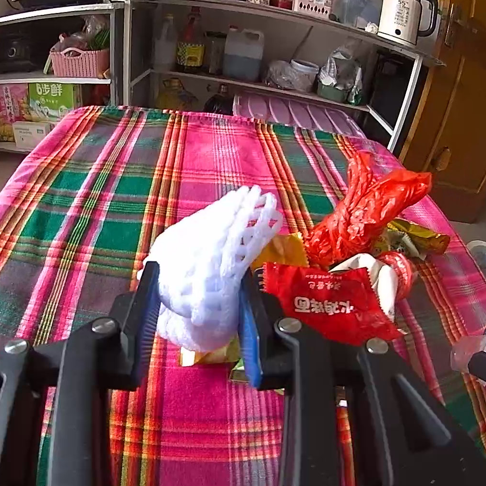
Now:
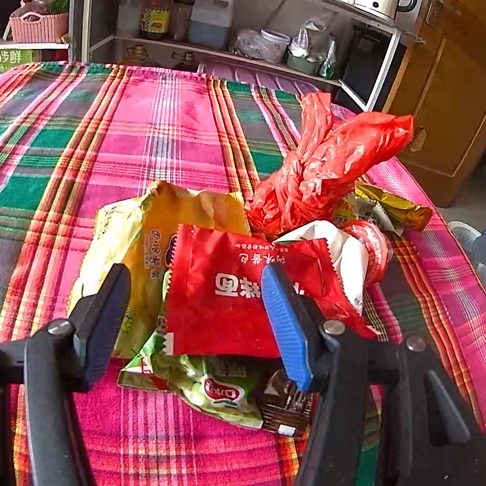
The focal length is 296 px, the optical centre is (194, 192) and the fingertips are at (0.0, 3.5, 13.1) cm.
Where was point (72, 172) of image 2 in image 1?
[160, 218]
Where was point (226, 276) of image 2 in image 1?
[301, 298]
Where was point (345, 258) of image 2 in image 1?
[380, 281]
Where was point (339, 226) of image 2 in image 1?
[376, 256]
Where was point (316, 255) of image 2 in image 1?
[360, 280]
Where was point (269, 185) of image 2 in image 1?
[323, 227]
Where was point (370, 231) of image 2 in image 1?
[399, 259]
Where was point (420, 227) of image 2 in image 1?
[441, 251]
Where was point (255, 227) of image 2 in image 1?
[312, 260]
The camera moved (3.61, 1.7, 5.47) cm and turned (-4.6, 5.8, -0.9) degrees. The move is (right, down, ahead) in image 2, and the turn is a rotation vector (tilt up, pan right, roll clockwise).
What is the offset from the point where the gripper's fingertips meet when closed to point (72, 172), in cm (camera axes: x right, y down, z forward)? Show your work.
Match in image 1: (160, 218)
Lens distortion: too large to triangulate
Estimated depth: about 22.1 cm
Right of the camera: about -9.7 cm
Down from the camera: about -1.6 cm
Offset = (right, down, depth) - fingertips = (-9.7, -1.6, 22.1) - (0.0, 3.5, 13.1) = (-9.7, -5.1, 9.0) cm
Between the fingers? no
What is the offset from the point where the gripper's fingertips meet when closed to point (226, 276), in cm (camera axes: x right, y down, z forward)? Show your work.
Match in image 1: (301, 298)
Lens distortion: too large to triangulate
Estimated depth: about 13.2 cm
Right of the camera = (x - centre x) * depth / focal length = (226 - 194) * 13.2 / 296 = 1.4 cm
Down from the camera = (y - centre y) * depth / focal length = (276 - 192) * 13.2 / 296 = 3.7 cm
Offset = (right, down, depth) - fingertips = (1.4, 3.7, 13.2) - (0.0, 3.5, 13.1) = (1.4, 0.2, 0.1) cm
Between the fingers? yes
